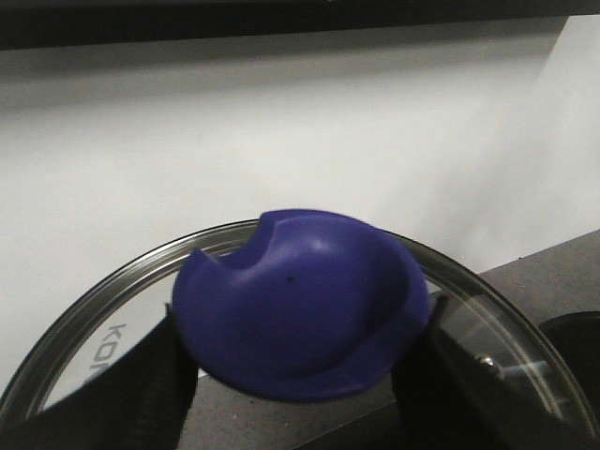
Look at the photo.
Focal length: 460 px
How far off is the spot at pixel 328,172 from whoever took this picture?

387 mm.

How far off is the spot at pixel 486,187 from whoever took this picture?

496 mm.

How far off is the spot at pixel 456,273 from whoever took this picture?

184 mm.

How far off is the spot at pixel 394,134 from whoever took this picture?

403 mm.

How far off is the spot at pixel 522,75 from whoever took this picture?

447 mm.

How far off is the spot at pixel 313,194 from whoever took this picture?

390 mm.

